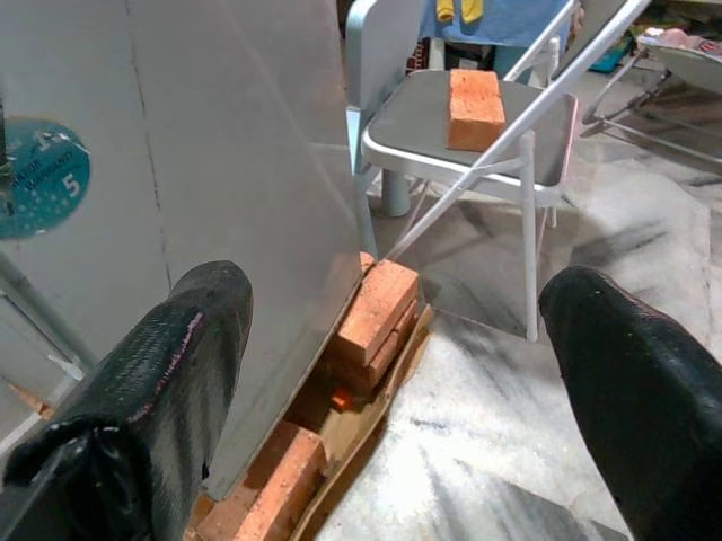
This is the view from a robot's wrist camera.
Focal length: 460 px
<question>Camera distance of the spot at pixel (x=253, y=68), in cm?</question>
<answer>40.9cm</answer>
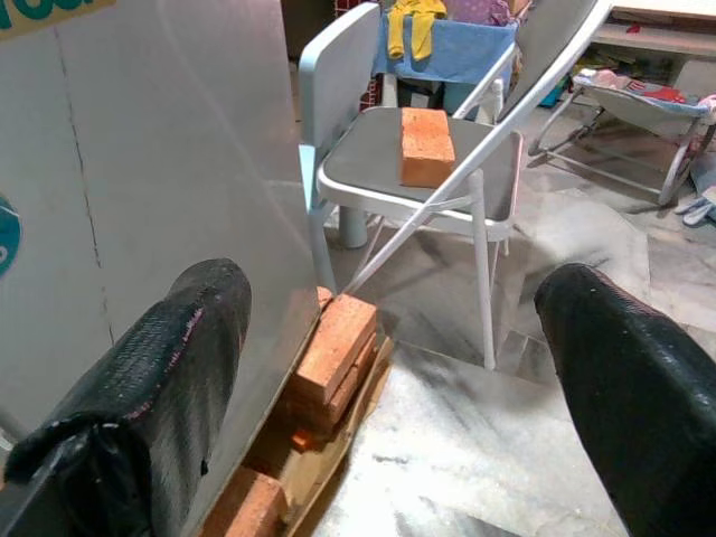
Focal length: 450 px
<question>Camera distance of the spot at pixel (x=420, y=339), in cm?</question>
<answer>101.0cm</answer>
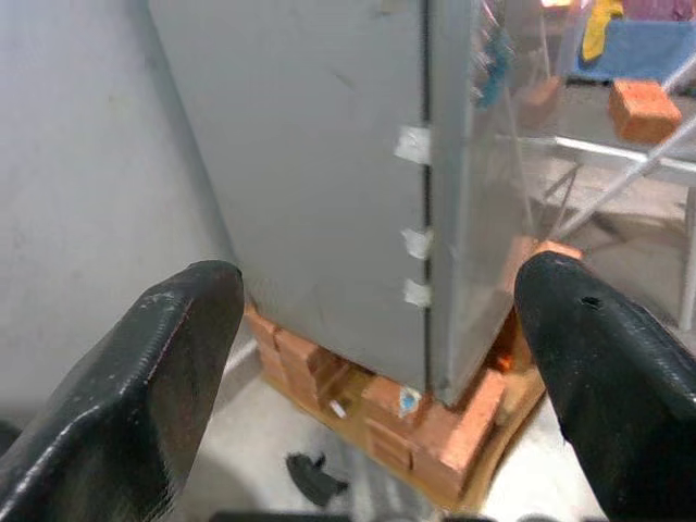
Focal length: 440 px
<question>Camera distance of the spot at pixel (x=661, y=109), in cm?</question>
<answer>86.7cm</answer>
